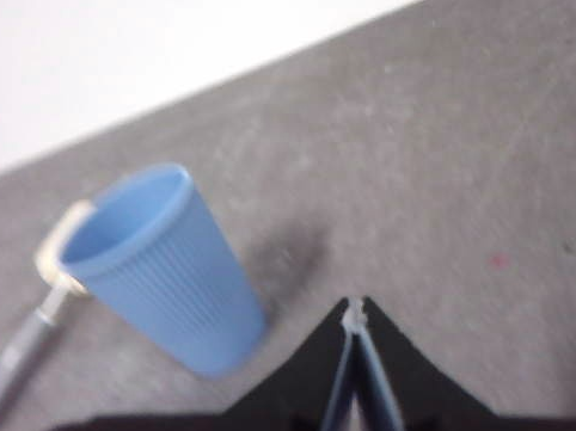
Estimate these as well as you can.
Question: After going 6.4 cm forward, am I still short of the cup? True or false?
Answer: true

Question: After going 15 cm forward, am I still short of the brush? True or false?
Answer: true

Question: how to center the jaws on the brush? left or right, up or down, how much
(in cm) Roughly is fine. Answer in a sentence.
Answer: The alignment correction needed for the brush in the gripper's frame is 26 cm left and 18 cm down.

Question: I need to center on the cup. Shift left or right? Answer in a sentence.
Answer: With respect to the fingers, the cup is located on the left.

